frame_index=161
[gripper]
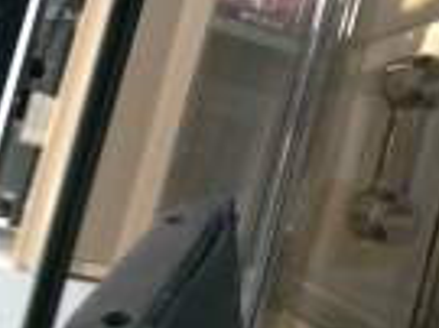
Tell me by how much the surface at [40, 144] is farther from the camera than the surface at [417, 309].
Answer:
Around 129.7 cm.
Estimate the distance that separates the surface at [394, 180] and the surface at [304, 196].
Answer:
Around 1.9 cm.
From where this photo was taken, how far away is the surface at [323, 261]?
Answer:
Around 12.9 cm.
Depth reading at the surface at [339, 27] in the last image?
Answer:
Around 12.9 cm.
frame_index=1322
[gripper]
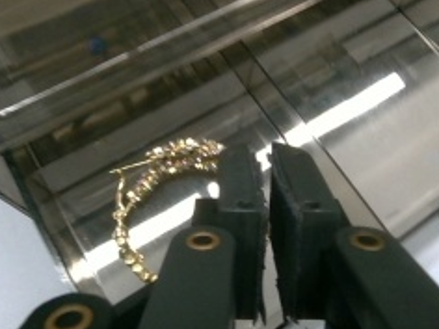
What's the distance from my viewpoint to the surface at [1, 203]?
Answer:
Around 19.2 cm.
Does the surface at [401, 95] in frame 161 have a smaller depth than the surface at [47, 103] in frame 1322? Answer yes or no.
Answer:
No.
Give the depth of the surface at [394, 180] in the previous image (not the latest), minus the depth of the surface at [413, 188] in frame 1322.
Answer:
-7.3 cm.
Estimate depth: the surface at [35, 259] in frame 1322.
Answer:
Around 18.4 cm.
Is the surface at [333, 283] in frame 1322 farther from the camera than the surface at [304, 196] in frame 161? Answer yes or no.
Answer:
No.
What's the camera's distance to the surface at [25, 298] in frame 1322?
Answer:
Around 17.8 cm.
